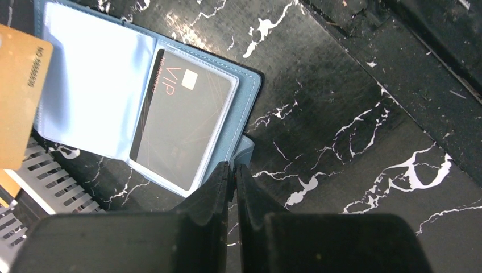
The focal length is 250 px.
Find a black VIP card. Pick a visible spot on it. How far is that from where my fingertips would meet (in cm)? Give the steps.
Where the fingertips would meet: at (232, 168), depth ≈ 14.9 cm
Black VIP card: at (188, 90), depth ≈ 16.3 cm
Ahead = object depth - fingertip depth = 16.3 - 14.9 = 1.4 cm
Right of the fingertips ≈ -2.9 cm
Down from the fingertips ≈ -4.9 cm
Total distance = √(ahead² + right² + down²) = √(1.4² + (-2.9)² + (-4.9)²) = 5.9 cm
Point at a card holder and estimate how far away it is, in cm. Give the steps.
Pixel: (87, 118)
Opposite edges: (111, 157), (160, 35)
Span in the image = √((160 - 111)² + (157 - 35)²) = 131 px
Real span ≈ 9.7 cm
Depth = focal length · real span / span in the image = 250 · 9.7 / 131 = 18.5 cm
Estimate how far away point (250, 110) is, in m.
0.164
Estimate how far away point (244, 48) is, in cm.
15.6
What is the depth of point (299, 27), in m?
0.146
